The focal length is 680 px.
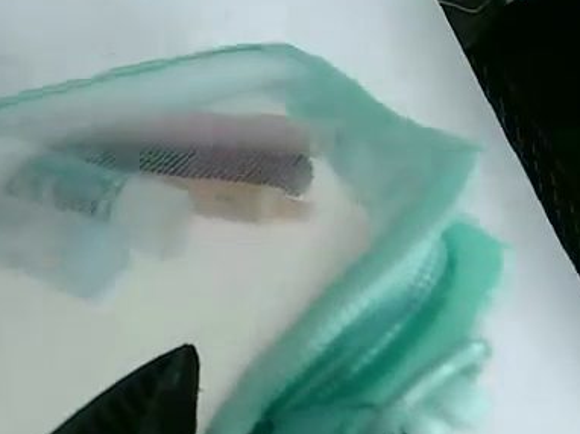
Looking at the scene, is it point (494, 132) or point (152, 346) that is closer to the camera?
point (152, 346)

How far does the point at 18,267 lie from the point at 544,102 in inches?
20.69

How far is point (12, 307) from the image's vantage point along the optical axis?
1.058 ft

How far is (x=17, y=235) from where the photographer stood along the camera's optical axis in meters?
0.330

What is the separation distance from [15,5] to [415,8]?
10.76 inches

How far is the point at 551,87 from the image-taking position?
666 millimetres

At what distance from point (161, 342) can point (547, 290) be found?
288mm

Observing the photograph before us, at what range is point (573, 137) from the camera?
65.4cm

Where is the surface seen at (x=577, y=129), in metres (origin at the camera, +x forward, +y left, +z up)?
(0.651, -0.262, 0.078)

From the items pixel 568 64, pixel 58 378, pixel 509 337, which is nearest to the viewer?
pixel 58 378

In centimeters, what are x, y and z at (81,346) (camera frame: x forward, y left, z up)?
(32.9, 10.3, -6.4)

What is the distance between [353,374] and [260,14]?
1.220ft

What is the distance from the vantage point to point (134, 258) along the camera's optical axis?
0.347m

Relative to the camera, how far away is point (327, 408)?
0.330 feet

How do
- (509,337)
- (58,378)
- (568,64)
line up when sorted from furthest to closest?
(568,64) > (509,337) > (58,378)

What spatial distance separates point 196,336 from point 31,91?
6.04 inches

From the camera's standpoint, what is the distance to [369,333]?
109 millimetres

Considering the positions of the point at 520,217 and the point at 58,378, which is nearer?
the point at 58,378

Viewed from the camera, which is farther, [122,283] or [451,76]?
[451,76]

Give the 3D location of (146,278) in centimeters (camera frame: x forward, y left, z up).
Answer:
(34.6, 7.4, -3.1)

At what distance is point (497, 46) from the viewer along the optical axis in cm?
73.2

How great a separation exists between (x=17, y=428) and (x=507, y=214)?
1.150ft

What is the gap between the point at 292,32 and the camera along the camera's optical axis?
451 mm
